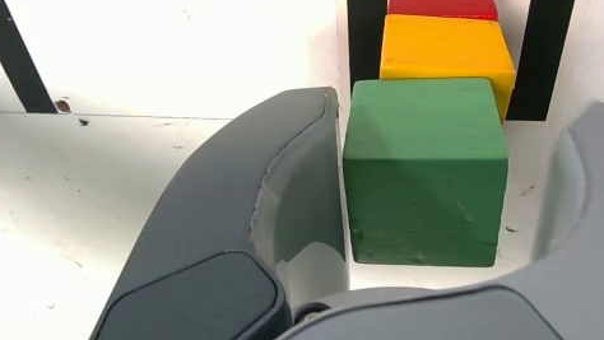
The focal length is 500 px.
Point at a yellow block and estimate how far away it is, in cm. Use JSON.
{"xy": [424, 47], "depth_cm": 16.3}
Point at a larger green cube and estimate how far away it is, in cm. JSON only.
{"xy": [424, 149], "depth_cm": 12.2}
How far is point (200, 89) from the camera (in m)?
0.26
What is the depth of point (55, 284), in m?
0.39
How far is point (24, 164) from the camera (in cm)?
31.3
